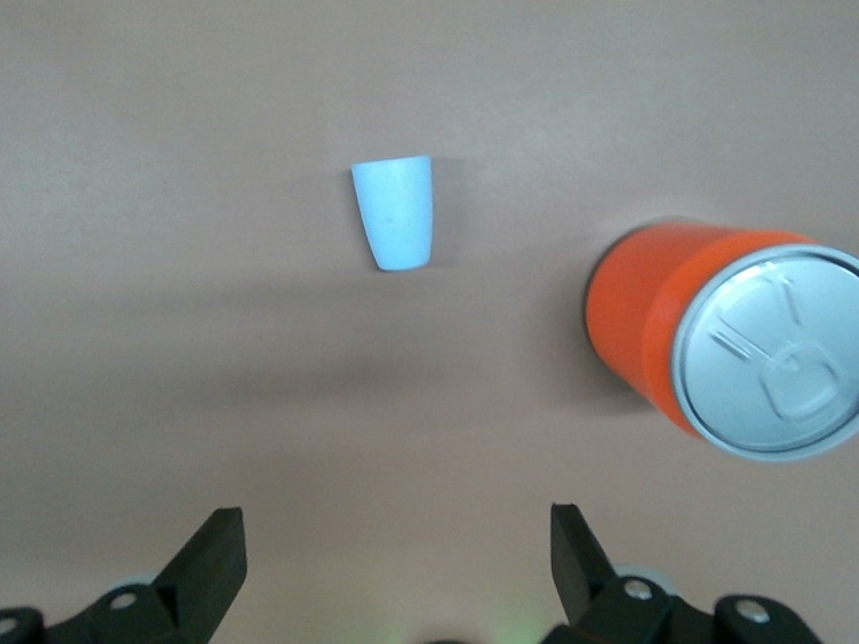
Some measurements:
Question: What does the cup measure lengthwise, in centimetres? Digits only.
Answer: 10.5

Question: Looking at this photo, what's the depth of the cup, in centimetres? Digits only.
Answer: 48.3

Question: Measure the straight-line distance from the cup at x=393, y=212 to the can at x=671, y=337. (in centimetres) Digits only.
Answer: 26.1

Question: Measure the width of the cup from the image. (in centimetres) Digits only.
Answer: 7.0

